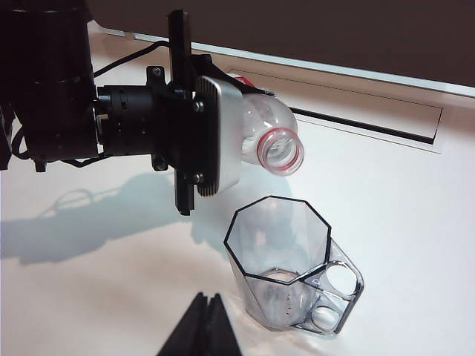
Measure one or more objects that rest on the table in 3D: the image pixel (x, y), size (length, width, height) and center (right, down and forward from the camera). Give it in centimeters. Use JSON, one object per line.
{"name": "clear plastic pitcher", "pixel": [289, 270], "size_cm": [10.9, 7.5, 10.2], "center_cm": [5.1, 8.0, 28.8]}

